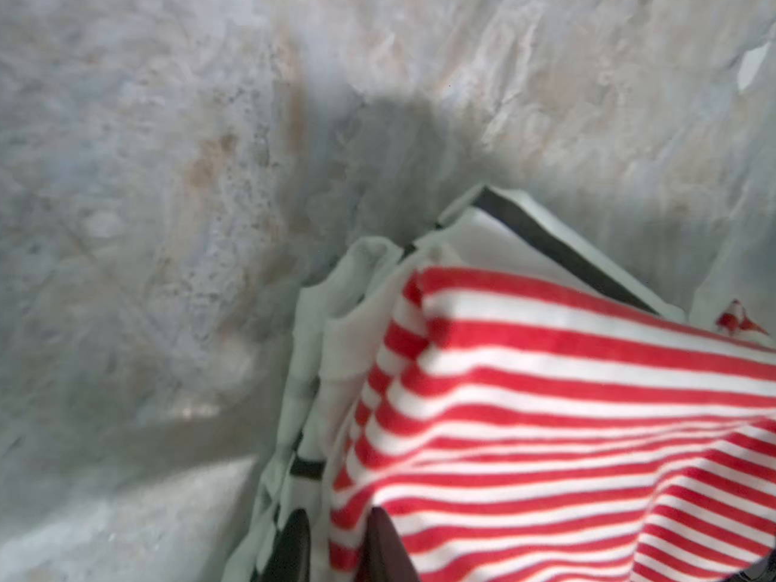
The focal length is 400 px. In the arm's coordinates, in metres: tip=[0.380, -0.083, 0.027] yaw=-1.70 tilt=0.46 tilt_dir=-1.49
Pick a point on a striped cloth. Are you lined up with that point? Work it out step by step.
Striped cloth: at (571, 439)
Spot straight below the gripper: (336, 528)
Gap right in the image ≈ 0.071 m
Gap up in the image ≈ 0.003 m
Image right, in the arm's axes = (cos(yaw), sin(yaw)) = (cos(-1.70), sin(-1.70)) = (-0.129, -0.992)
Image up, in the arm's axes = (-sin(yaw), cos(yaw)) = (0.992, -0.129)
Move = gap right * image right + gap up * image up = 0.071 * (-0.129, -0.992) + 0.003 * (0.992, -0.129) = (-0.006, -0.071) m
Goal = tip + move = (0.380, -0.083) + (-0.006, -0.071) = (0.374, -0.154) m
Distance to move = sqrt((-0.006)^2 + (-0.071)^2) = 0.071 m
Lined up (within 0.02 m)? 0.071 >= 0.02, so no
